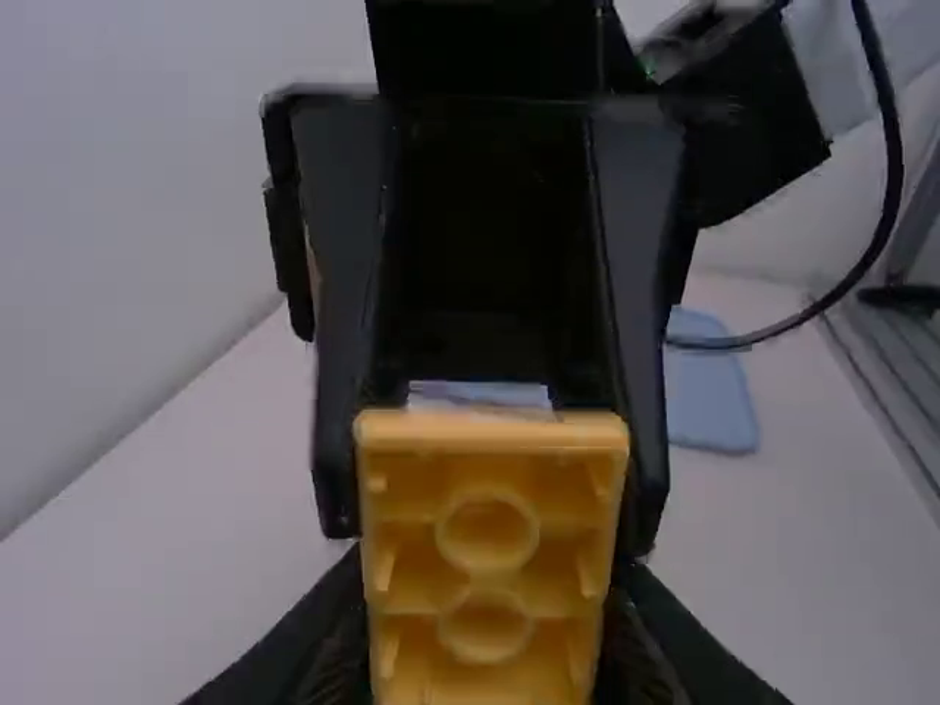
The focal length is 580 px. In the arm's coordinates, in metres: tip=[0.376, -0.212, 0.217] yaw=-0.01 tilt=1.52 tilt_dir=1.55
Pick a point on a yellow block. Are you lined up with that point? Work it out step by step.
Yellow block: pixel (489, 582)
Spot straight below the gripper: below the image
Offset right in the image: about 0.000 m
Offset up in the image: about -0.018 m (measured parallel to the ground, though from here the point appears above the landing spot)
Image right, in the arm's axes = (cos(yaw), sin(yaw)) = (cos(-0.01), sin(-0.01)) = (1.000, -0.010)
Image up, in the arm's axes = (-sin(yaw), cos(yaw)) = (0.010, 1.000)
Move = offset right * image right + offset up * image up = 0.000 * (1.000, -0.010) + (-0.018) * (0.010, 1.000) = (0.000, -0.018) m
New position = tip + move = (0.376, -0.212) + (0.000, -0.018) = (0.376, -0.230) m
Distance to move = sqrt(0.000^2 + (-0.018)^2) = 0.018 m
Lined up (within 0.02 m)? 0.018 < 0.02, so yes
